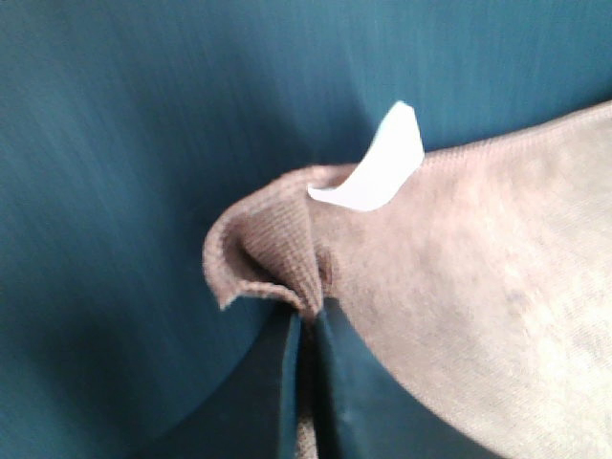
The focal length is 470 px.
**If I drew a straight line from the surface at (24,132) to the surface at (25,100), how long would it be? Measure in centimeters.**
1.0

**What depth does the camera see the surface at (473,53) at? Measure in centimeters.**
17.8

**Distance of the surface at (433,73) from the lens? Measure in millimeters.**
176

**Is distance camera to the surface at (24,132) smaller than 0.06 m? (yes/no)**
no

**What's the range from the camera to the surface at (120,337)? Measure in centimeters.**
15.3

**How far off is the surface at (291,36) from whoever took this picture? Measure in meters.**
0.167

